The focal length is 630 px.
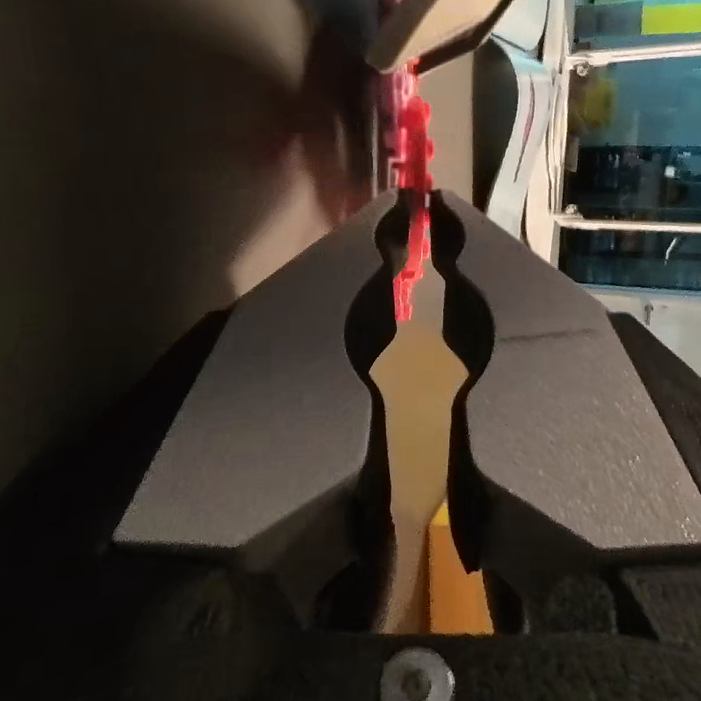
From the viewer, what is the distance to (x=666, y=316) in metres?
3.795

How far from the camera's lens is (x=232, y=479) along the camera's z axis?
0.251 ft

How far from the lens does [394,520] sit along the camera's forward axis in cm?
22.8

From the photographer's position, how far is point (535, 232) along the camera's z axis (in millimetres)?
453

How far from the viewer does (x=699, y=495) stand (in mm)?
68

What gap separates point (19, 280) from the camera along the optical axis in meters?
0.081

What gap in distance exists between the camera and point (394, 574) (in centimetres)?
23.4

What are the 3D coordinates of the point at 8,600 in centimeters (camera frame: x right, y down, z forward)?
(-3.2, 2.3, 6.9)

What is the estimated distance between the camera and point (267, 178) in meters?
0.125

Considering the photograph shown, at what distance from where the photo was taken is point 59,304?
0.087m
